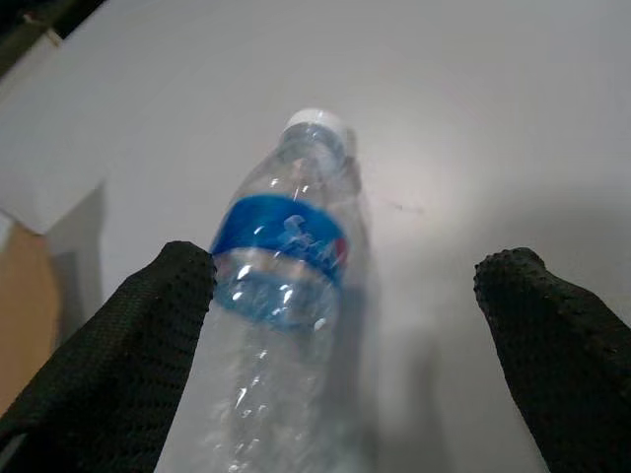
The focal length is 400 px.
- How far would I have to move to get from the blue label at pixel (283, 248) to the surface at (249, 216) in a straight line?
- 18 mm
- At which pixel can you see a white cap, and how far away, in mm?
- (313, 123), 179 mm
